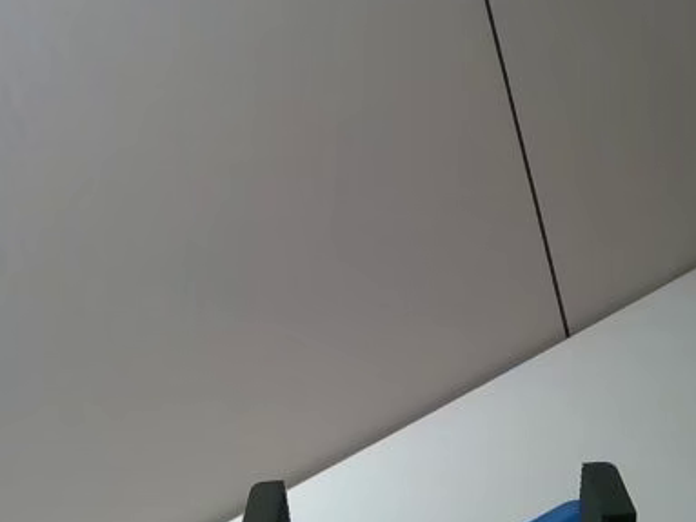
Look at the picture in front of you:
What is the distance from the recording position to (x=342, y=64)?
0.52 meters

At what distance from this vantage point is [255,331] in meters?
0.52

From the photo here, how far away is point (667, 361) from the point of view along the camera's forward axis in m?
0.55

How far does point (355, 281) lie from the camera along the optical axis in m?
0.55

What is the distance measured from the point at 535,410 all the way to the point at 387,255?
164mm

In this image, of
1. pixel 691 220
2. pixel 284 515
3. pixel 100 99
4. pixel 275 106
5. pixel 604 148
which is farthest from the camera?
pixel 691 220

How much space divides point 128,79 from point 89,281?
132 millimetres

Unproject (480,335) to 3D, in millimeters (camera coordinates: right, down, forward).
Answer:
(113, 63, 604)

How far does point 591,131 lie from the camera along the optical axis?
0.62 m

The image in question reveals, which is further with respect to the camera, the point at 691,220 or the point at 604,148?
the point at 691,220

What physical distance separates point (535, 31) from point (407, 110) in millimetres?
136

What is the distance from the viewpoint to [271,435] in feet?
1.77

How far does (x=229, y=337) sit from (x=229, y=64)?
189mm

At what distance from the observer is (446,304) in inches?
23.04

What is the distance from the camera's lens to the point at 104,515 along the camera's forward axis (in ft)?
1.62

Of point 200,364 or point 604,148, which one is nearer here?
point 200,364

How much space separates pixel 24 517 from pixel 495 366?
0.37 metres

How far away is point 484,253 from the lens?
59.3 cm

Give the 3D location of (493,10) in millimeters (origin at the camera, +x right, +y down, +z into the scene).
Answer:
(117, -201, 565)

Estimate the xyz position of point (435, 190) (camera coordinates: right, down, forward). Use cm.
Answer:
(7.0, -5.6, 56.7)

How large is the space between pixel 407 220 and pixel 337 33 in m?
0.15

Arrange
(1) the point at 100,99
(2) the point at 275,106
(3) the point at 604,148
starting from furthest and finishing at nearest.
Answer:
1. (3) the point at 604,148
2. (2) the point at 275,106
3. (1) the point at 100,99
